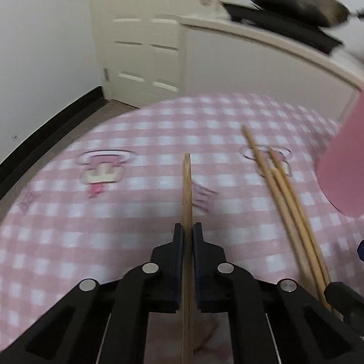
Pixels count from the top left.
Input: I'd like the distance from the camera to the pink checked tablecloth at (71, 239). Use mm. Roughly is fine.
Output: 128 millimetres
Input: Estimate the camera's range to the white door at (147, 48). Use mm. Roughly is fine.
Output: 981 millimetres
Input: Tell me how far into the scene the single wooden chopstick at (187, 186) sits, measured from the camera. Use mm. Roughly is fine.
Output: 148 millimetres
Input: what is distance of the spot at pixel (222, 232) to the camera
Use mm. Roughly is fine.
Output: 136 millimetres
Input: Depth estimate for the spot at pixel (121, 168), please. Use mm. Roughly is fine.
Output: 167 millimetres
Input: How far away from the viewer does the spot at pixel (170, 85) sit? Use mm. Roughly is fine.
Output: 1106 millimetres
Input: How far back from the lens is the spot at pixel (347, 228)? Use mm. Roughly is fine.
Output: 134 millimetres
